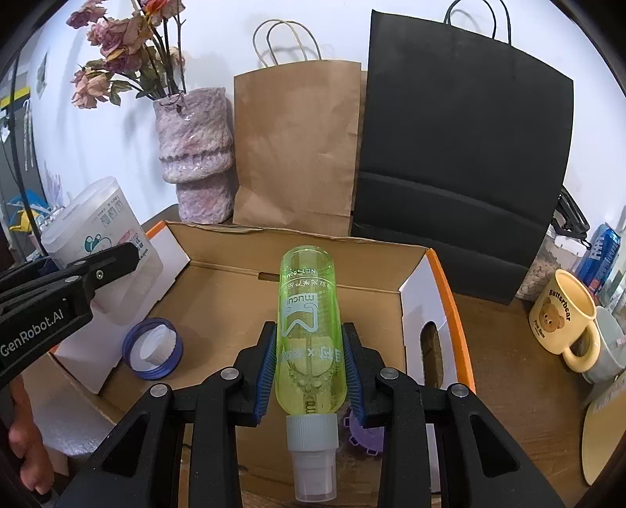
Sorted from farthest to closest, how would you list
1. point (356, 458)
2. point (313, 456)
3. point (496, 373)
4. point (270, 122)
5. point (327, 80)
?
point (270, 122) → point (327, 80) → point (496, 373) → point (356, 458) → point (313, 456)

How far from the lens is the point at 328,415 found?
0.257ft

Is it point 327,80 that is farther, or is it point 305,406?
point 327,80

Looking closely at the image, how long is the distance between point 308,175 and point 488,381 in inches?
12.75

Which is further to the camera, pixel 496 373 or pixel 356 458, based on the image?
pixel 496 373

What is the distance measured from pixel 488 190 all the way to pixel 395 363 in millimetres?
205

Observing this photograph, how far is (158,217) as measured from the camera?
433mm

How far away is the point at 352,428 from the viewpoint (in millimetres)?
139

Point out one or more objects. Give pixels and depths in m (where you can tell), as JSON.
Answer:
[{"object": "blue-rimmed lid", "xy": [132, 362], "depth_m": 0.172}, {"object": "blue can", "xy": [599, 254]}, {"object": "green spray bottle", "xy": [309, 332], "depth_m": 0.098}, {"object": "yellow bear mug", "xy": [563, 317]}, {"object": "open cardboard box", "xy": [219, 281], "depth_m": 0.279}]

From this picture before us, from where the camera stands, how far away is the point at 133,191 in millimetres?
565

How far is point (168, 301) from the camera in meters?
0.25

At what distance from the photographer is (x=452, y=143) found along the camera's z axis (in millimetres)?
188

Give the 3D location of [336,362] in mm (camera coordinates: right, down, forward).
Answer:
(11, 40, 93)

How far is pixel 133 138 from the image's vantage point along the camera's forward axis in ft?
1.46

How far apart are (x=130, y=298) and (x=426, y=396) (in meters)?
0.17

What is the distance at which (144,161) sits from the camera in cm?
47.9

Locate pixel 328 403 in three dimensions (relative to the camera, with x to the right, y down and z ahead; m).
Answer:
(0.008, 0.054, 0.083)

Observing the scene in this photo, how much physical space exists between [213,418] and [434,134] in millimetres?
269
